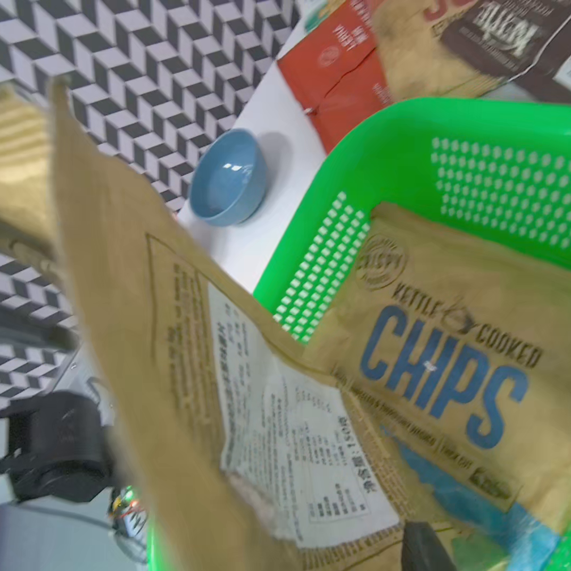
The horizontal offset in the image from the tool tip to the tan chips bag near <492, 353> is 10 centimetres right.
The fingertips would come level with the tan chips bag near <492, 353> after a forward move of 14 centimetres.
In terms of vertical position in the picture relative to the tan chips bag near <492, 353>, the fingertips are further down.
